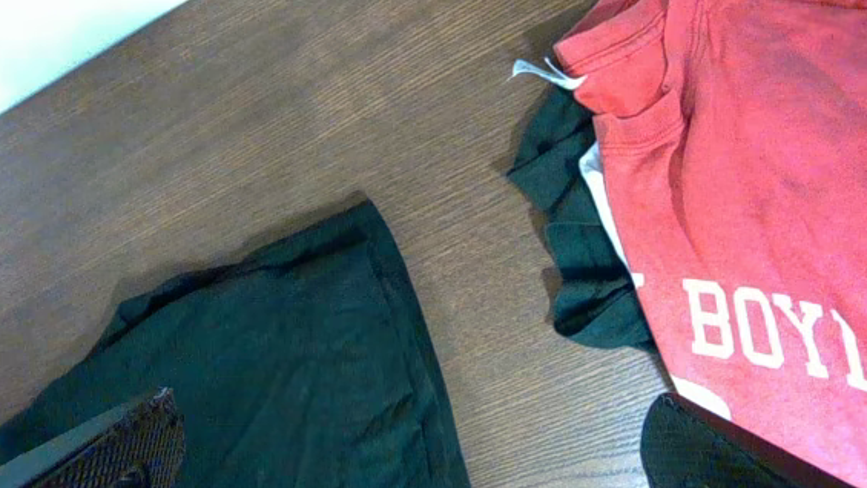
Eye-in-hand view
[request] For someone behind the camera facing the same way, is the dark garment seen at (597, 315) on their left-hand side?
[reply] no
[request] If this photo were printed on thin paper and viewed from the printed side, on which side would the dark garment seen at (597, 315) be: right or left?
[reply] right
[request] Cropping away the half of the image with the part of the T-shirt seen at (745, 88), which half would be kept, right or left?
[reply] left
